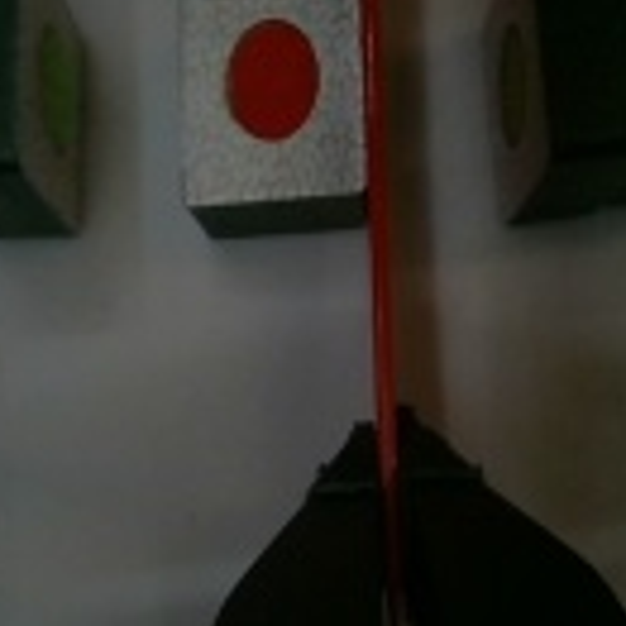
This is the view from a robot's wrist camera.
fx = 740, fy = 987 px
Pixel <150, 93> has a depth from the camera of 16 cm.
A straight line from the sushi roll located at <279, 88> to pixel <59, 169> would be 5 cm long.
Pixel <494, 207> and pixel <322, 64> are 5 cm apart.
